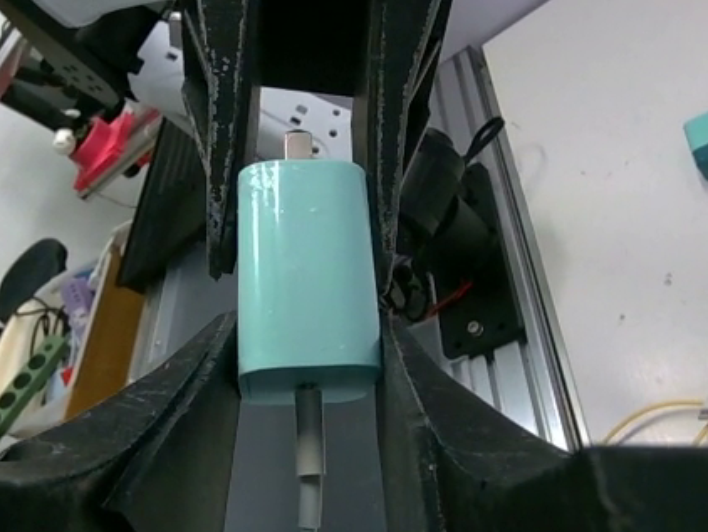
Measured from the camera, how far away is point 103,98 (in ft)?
1.610

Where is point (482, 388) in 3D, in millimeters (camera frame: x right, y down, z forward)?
(99, 95, 519)

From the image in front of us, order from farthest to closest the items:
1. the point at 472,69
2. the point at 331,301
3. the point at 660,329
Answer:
1. the point at 472,69
2. the point at 660,329
3. the point at 331,301

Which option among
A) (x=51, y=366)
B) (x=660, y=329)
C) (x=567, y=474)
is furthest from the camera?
(x=51, y=366)

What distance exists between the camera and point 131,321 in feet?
3.693

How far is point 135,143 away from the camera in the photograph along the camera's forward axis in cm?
140.4

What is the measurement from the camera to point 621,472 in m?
0.034

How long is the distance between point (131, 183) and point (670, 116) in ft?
4.365

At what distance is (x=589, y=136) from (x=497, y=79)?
163mm

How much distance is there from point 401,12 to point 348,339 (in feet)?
0.236

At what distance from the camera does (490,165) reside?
25.29 inches

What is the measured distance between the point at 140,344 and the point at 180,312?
0.275ft

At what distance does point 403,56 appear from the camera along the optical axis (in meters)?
0.140

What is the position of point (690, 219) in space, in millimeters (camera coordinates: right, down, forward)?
(241, -34, 477)

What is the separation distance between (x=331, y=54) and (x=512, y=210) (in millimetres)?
430

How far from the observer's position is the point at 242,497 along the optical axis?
62.6 cm

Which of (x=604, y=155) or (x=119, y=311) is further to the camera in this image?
(x=119, y=311)

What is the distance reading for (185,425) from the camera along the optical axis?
0.094m

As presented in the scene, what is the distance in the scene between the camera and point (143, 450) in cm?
7.7

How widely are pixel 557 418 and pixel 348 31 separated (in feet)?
1.182

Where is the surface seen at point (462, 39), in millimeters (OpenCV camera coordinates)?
(126, -264, 763)

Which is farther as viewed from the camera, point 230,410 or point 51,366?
point 51,366
